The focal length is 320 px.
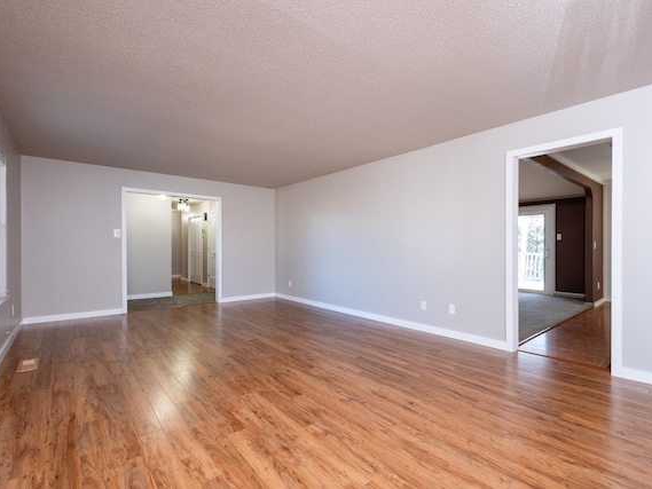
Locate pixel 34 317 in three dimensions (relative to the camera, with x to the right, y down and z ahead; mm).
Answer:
(-4347, 1096, 4699)

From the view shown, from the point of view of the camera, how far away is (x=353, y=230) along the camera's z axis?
5.36m

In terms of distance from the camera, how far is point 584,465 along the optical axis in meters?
1.66

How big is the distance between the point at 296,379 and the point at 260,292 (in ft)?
14.8

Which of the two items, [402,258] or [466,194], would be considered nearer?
[466,194]

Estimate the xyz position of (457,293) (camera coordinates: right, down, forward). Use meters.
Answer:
(1.63, 0.61, 3.91)

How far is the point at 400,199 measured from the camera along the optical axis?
459cm

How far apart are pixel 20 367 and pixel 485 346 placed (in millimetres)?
4799

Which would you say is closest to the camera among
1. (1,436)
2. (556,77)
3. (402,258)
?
(1,436)

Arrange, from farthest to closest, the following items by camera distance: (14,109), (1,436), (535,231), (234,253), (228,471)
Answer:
(535,231)
(234,253)
(14,109)
(1,436)
(228,471)

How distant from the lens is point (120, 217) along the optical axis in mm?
5396

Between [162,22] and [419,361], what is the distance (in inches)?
135

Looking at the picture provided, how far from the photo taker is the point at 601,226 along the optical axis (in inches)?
265

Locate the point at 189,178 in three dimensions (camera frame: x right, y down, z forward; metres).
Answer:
(-2.64, -1.28, 6.09)

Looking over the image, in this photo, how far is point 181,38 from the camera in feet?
6.57

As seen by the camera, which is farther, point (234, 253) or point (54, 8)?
point (234, 253)

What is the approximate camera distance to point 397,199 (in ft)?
15.2

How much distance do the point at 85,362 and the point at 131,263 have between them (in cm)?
452

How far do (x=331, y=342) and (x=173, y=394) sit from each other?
6.04ft

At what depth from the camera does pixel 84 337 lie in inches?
158

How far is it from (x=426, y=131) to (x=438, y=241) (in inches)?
54.5

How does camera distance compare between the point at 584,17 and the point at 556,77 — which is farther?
the point at 556,77

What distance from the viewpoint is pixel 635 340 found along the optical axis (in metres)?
2.71
